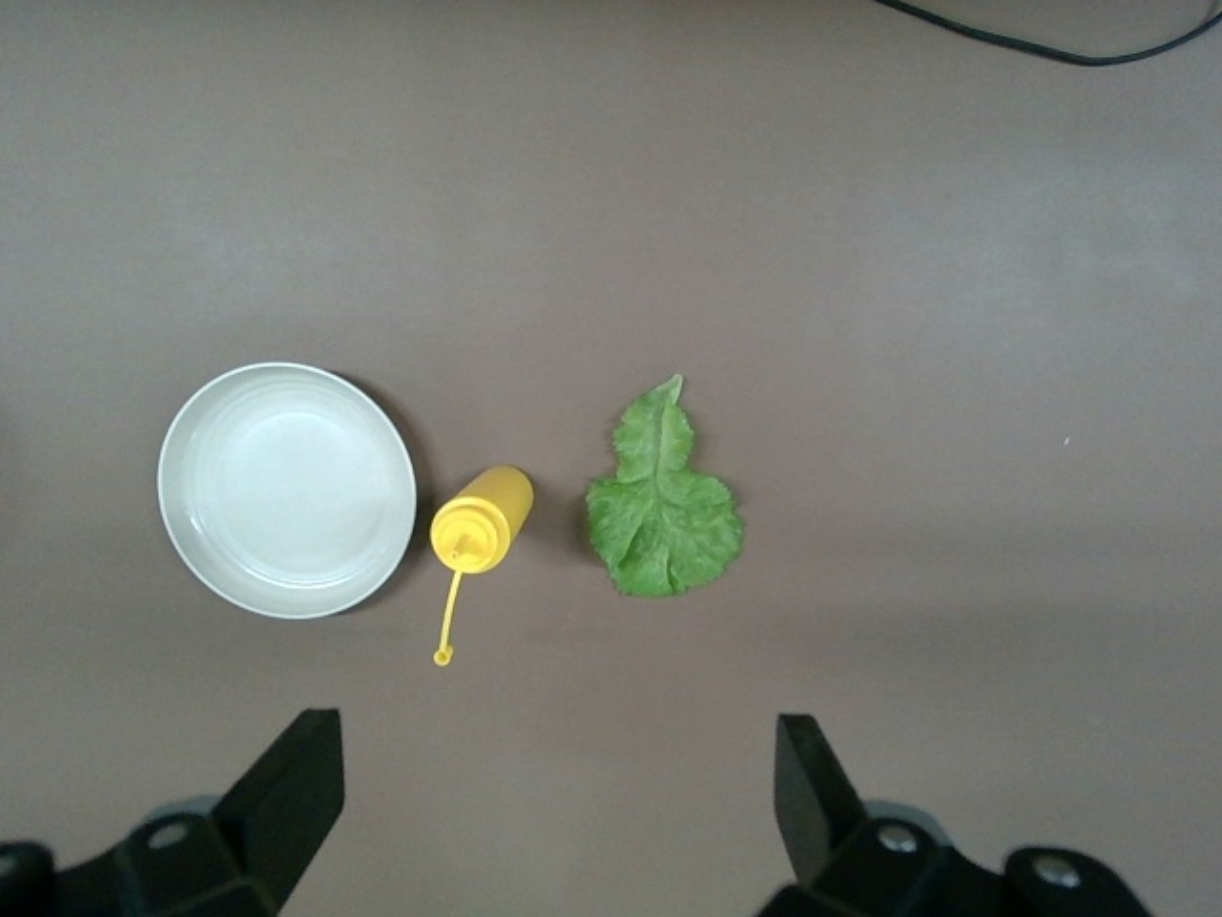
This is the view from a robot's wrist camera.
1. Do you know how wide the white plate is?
That'd be about 19.7 centimetres.
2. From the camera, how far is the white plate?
I'd say 57.9 centimetres.
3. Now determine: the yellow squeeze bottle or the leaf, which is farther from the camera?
The leaf.
